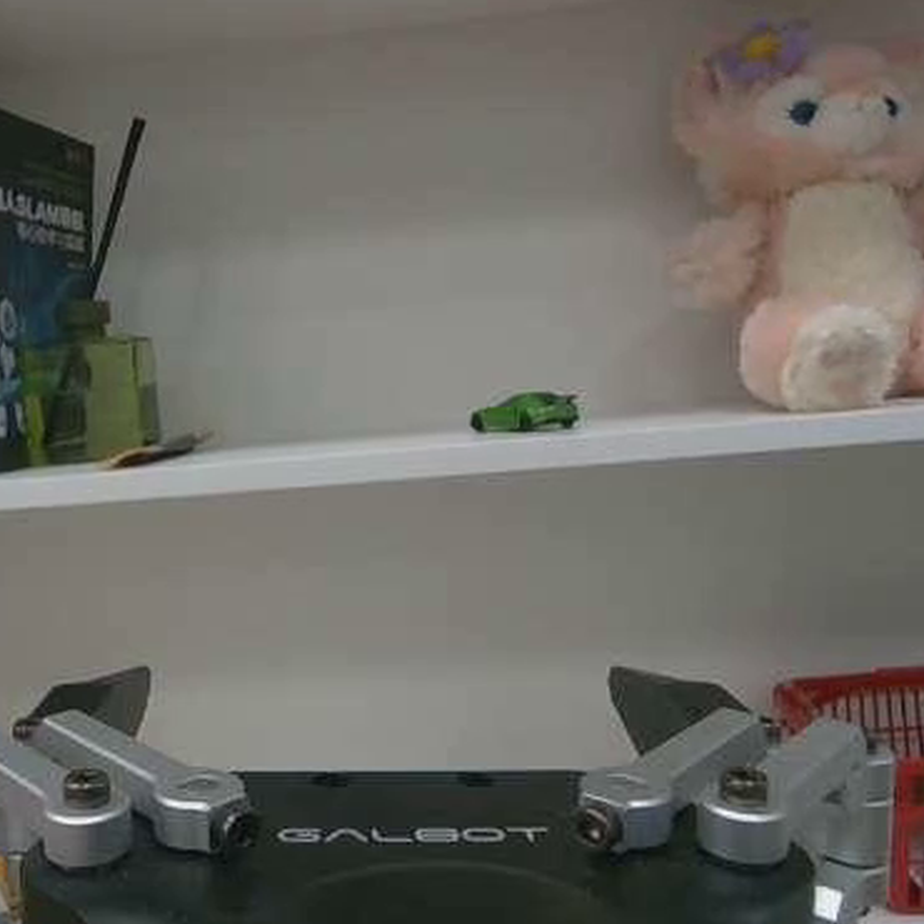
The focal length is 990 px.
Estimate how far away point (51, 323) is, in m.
0.76
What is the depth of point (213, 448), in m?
0.80
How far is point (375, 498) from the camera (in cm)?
82.7
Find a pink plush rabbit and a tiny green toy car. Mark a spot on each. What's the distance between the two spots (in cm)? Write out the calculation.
Pink plush rabbit: pixel (852, 223), depth ≈ 65.0 cm
Tiny green toy car: pixel (525, 413), depth ≈ 62.8 cm
Offset in the image plane ≈ 25.7 cm
Depth offset = 65.0 − 62.8 = 2.2 cm
Distance = √(offset in the image plane² + depth offset²) = √(25.7² + 2.2²) = 25.8 cm
